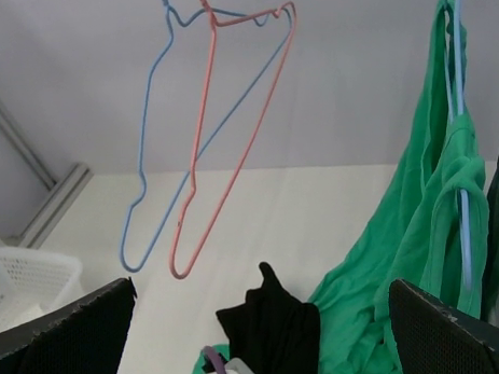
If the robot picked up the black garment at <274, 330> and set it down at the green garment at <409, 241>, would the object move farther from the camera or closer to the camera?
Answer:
closer
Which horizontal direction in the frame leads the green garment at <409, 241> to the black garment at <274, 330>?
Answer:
left
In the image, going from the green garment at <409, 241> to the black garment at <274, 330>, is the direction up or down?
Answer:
down
